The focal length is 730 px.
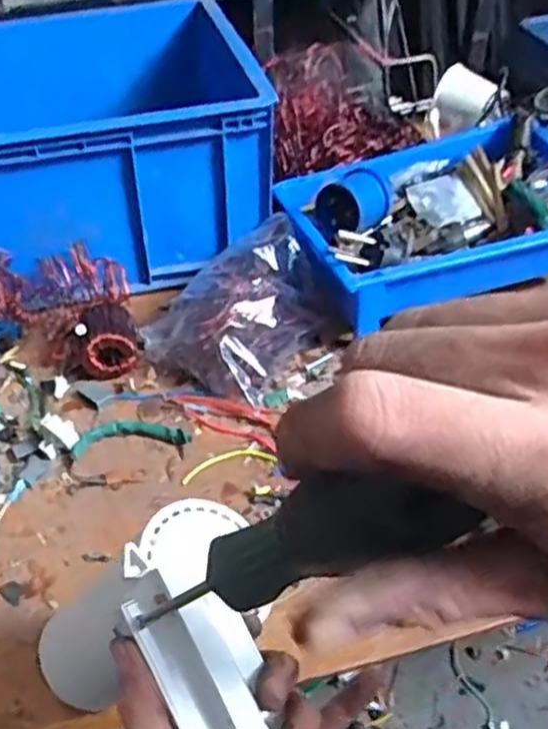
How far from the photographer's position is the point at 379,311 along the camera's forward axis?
0.732 m

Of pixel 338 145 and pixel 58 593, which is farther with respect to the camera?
pixel 338 145

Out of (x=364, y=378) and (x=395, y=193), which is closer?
(x=364, y=378)

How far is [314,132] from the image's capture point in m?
0.906

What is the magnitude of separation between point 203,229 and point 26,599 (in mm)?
454

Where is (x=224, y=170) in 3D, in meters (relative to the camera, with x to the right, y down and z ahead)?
(-0.054, -0.194, 0.806)

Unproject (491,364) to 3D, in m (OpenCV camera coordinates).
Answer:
(0.046, 0.001, 0.166)

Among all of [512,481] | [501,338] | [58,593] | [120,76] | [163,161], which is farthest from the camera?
[120,76]

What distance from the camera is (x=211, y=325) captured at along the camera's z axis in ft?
2.367

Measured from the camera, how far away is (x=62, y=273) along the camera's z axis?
0.772 m

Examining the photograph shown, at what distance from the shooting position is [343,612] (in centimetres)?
15.8

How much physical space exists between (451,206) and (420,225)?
38 mm

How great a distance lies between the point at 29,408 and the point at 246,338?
22.0 cm

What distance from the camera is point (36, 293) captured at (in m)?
0.762

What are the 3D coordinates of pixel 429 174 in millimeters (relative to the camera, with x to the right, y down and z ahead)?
(169, -203, 886)

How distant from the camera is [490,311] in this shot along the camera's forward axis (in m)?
0.186

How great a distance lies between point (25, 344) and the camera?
2.505 ft

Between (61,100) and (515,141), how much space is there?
58.1cm

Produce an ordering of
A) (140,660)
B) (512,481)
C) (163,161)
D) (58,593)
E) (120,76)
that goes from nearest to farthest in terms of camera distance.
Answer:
(512,481) < (140,660) < (58,593) < (163,161) < (120,76)

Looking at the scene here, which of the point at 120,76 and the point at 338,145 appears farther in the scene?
the point at 120,76

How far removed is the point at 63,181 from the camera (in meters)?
0.768

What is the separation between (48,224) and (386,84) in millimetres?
999

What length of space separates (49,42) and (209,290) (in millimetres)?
490
